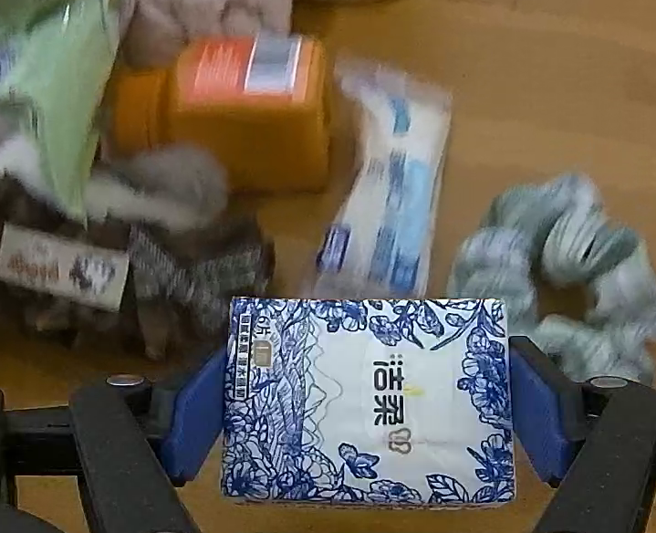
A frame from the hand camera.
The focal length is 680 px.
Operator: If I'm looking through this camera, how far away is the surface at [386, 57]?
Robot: The depth is 29.9 centimeters.
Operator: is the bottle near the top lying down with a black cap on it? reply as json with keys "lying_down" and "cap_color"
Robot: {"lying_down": true, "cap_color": "orange, not black"}
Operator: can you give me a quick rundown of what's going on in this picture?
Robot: a gripper is holding a white pack with blue flowers and butterflies printed on it, above a wooden surface. around it are an orange bottle on its side, a white and blue plastic packet, a pale green scrunchie, and a brown fuzzy thing with a tag and a checked bow. there's also part of a light green packet in the top left corner.
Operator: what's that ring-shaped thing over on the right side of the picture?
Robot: a pale green scrunchie
